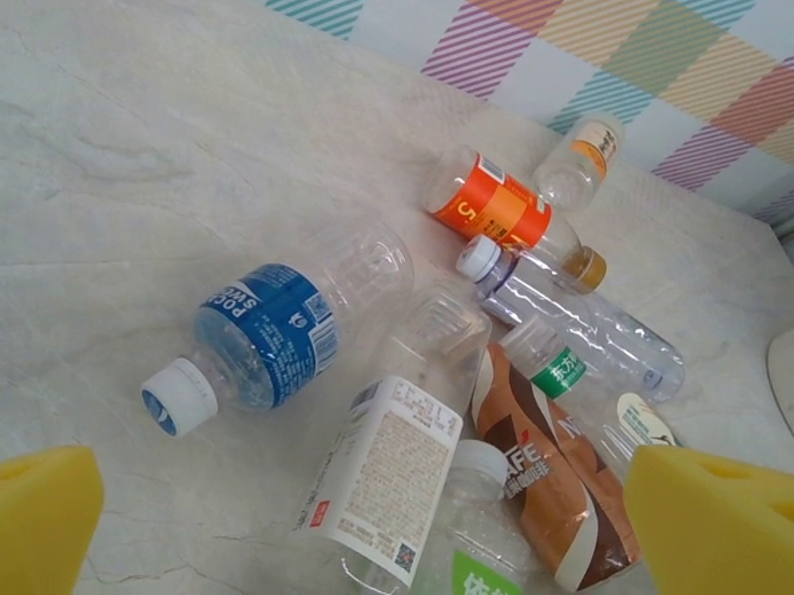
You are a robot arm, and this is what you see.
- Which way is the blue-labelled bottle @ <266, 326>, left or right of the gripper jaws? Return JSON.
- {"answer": "left"}
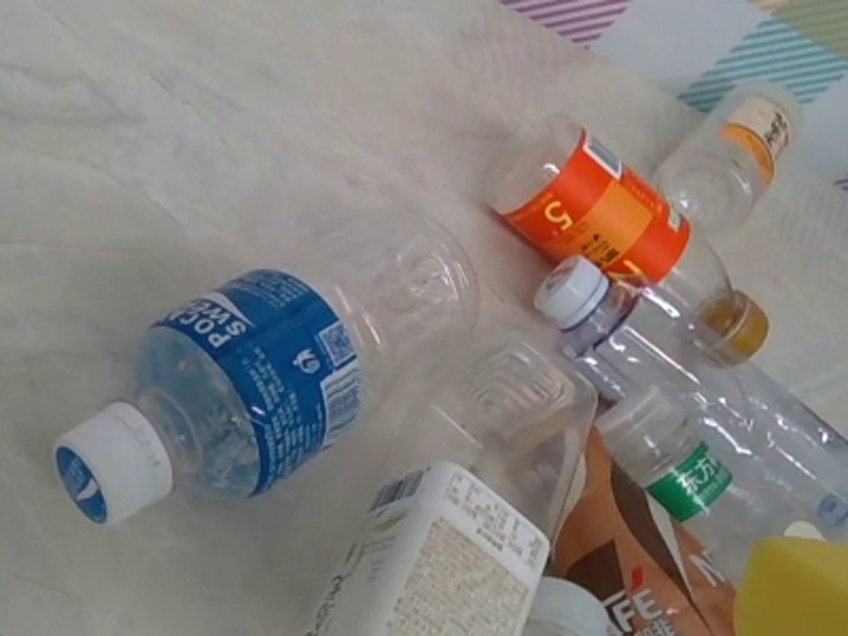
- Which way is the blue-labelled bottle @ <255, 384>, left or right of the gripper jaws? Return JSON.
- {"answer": "left"}
